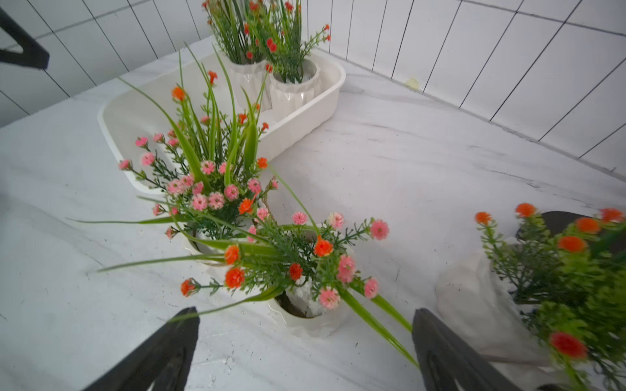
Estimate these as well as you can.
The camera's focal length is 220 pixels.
> Should the gripper translate right or left in the image frame to increase separation from the potted gypsophila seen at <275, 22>?
right
> If the potted gypsophila were slid to the small pot seen at <290, 95>, which way would it move in the image, down or up?
down
> Which horizontal direction in the frame should the gripper slide to get away from the small pot seen at <290, 95>?
right
